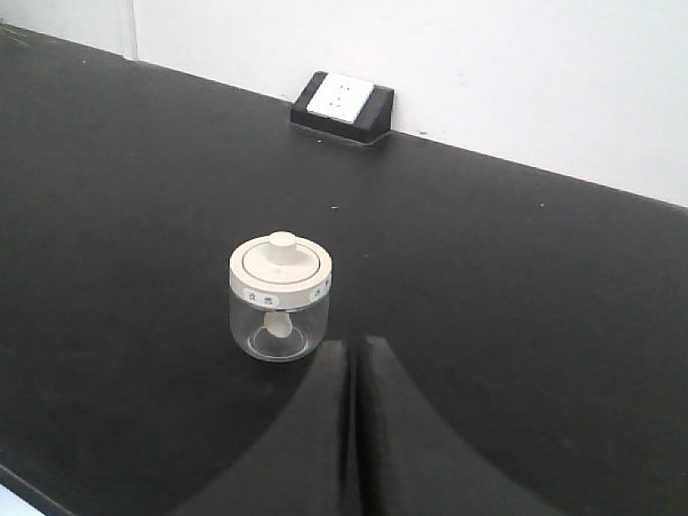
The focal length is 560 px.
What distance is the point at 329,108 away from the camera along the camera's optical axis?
0.890 meters

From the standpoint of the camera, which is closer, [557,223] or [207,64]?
[557,223]

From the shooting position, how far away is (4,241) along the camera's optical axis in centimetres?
56.5

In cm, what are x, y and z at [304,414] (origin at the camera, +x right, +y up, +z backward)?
(-0.6, -2.4, -8.8)

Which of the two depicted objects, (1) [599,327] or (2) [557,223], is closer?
(1) [599,327]

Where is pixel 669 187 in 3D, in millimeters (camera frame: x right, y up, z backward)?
(449, 98, -782)

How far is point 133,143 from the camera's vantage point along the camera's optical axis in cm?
79.5

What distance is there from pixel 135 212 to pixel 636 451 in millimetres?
534

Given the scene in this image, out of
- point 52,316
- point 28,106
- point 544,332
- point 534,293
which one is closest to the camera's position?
point 52,316

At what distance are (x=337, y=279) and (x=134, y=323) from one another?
7.56 inches

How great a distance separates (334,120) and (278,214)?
0.278m

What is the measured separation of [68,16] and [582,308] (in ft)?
3.793

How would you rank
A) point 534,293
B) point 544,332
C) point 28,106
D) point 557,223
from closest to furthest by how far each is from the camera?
point 544,332, point 534,293, point 557,223, point 28,106

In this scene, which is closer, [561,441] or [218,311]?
[561,441]

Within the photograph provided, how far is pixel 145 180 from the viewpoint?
0.707 meters

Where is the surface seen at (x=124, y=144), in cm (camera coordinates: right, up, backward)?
(-30.6, 15.8, -78.9)

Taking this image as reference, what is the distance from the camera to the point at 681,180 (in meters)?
0.770

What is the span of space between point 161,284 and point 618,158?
637 millimetres

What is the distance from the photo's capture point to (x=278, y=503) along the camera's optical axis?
65 mm

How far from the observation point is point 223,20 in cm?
100.2

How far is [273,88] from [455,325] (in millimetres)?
660

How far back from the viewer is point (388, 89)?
2.949 ft

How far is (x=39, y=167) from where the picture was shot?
70.6cm
